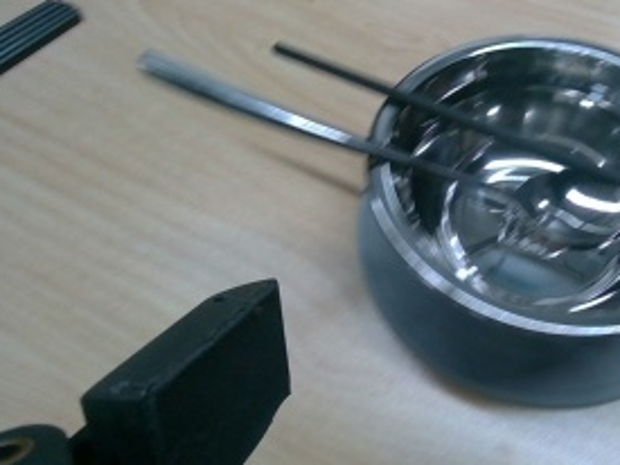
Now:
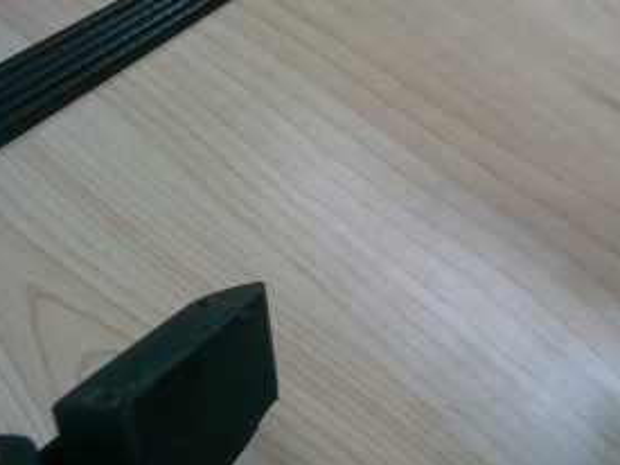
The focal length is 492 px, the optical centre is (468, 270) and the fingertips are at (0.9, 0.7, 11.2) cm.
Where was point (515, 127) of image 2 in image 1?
[193, 186]
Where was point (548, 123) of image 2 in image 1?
[220, 178]
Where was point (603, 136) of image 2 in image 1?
[262, 181]
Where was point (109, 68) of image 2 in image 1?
out of view
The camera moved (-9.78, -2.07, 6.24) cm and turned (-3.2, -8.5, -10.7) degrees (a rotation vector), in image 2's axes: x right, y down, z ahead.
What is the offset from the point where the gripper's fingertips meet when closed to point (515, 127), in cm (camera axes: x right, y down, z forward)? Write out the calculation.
In image 1: (193, 186)
Lens distortion: small
With the camera's turn undone = (193, 186) rotated by (3.2, 8.5, 10.7) degrees = (300, 123)
Shift in x = 300 - 515 = -215 px
Pixels from centre = 300 - 468 = -168 px
Depth = (focal length * move right - pixels from centre * move ahead) / shift = (492 * (-9.78) - (-168) * 6.24) / (-215) = (-4811.76 - (-1048.32)) / (-215) = -3763.44 / (-215) = 17.5 cm
Right of the camera = (x - centre x) * depth / focal length = (515 - 468) * 17.5 / 492 = 1.7 cm
Down from the camera = (y - centre y) * depth / focal length = (127 - 270) * 17.5 / 492 = -5.1 cm
Offset = (right, down, depth) - fingertips = (1.7, -5.1, 17.5) - (0.9, 0.7, 11.2) = (0.8, -5.8, 6.3) cm
If I closed now, would that point be between the fingertips? no
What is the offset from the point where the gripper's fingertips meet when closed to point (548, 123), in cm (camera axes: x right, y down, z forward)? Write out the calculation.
In image 1: (220, 178)
Lens distortion: small
With the camera's turn undone = (220, 178) rotated by (3.2, 8.5, 10.7) degrees = (325, 119)
Shift in x = 325 - 548 = -223 px
Pixels from centre = 325 - 468 = -143 px
Depth = (focal length * move right - pixels from centre * move ahead) / shift = (492 * (-9.78) - (-143) * 6.24) / (-223) = (-4811.76 - (-892.32)) / (-223) = -3919.44 / (-223) = 17.6 cm
Right of the camera = (x - centre x) * depth / focal length = (548 - 468) * 17.6 / 492 = 2.9 cm
Down from the camera = (y - centre y) * depth / focal length = (123 - 270) * 17.6 / 492 = -5.3 cm
Offset = (right, down, depth) - fingertips = (2.9, -5.3, 17.6) - (0.9, 0.7, 11.2) = (2.0, -6.0, 6.4) cm
If I closed now, would that point be between the fingertips? no
